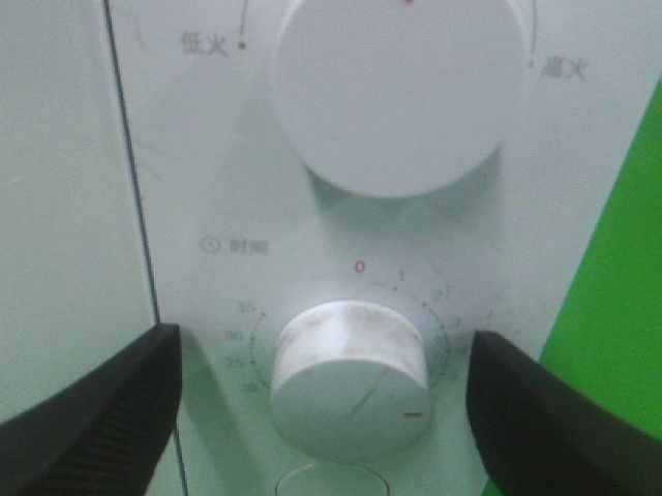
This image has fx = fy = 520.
To grasp the small round white timer knob at 347,377, the gripper must open about 3.5 centimeters.
In camera coordinates, the small round white timer knob at 347,377 has a depth of 11.0 centimeters.
The actual distance between the large round white knob at 398,93 and the small round white timer knob at 347,377 is close to 6.2 centimeters.
